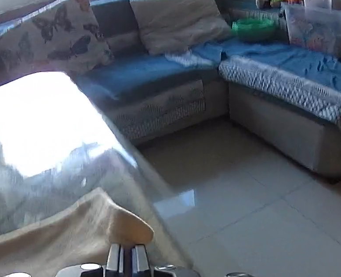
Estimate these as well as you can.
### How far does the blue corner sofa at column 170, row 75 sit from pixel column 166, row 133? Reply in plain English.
Approximately 0.28 m.

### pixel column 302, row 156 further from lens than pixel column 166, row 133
No.

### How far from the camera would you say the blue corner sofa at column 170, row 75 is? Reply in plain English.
I'd estimate 1.52 m.

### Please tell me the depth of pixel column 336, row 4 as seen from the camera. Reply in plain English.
1.45 m.

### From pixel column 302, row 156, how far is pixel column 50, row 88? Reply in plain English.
It's about 1.12 m.

